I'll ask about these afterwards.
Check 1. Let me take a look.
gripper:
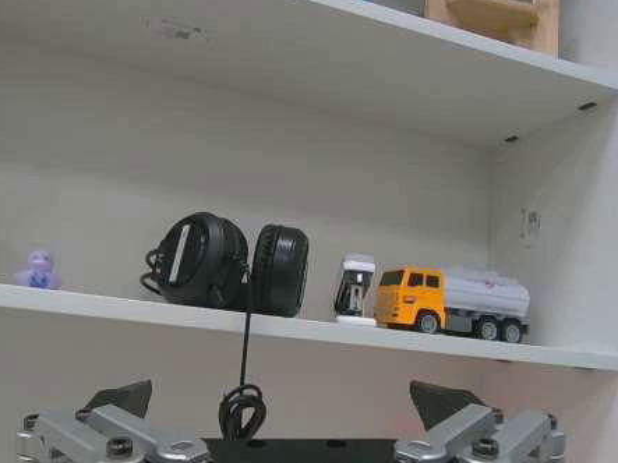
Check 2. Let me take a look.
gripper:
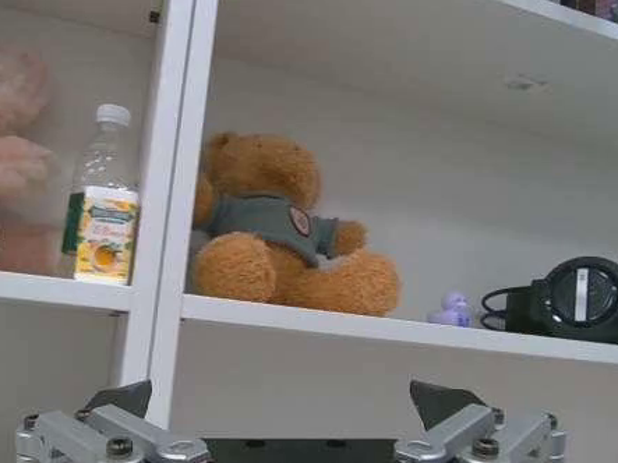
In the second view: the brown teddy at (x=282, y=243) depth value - 21.9 inches
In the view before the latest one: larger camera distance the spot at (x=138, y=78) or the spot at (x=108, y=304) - the spot at (x=138, y=78)
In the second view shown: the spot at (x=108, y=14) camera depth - 24.6 inches
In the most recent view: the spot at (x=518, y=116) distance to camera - 32.4 inches
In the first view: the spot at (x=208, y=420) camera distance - 27.5 inches
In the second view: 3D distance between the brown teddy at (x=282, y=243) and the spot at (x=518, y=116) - 17.9 inches
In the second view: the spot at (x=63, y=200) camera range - 23.2 inches
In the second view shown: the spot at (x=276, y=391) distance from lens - 26.5 inches
